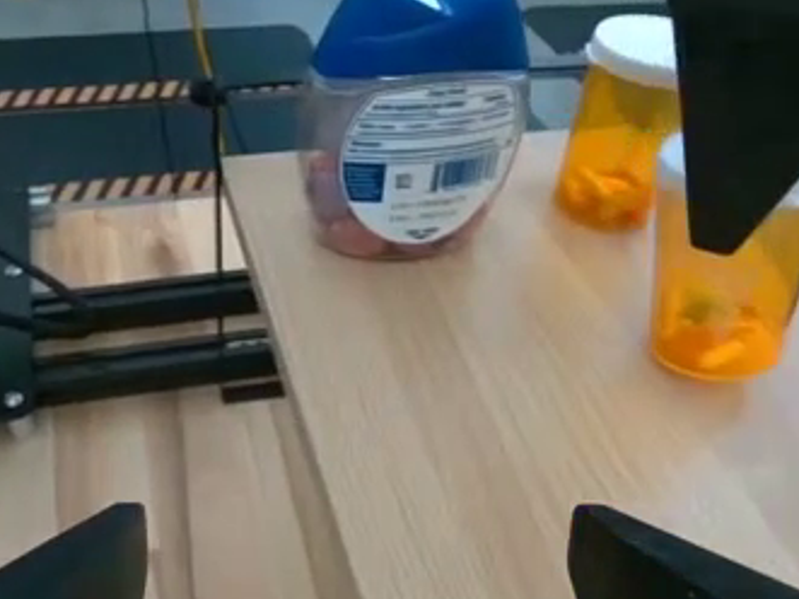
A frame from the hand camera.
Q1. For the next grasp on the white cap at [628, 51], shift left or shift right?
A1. right

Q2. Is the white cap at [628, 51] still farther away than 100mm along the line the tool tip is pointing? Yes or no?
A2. yes

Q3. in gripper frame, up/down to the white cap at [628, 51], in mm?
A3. 73 up

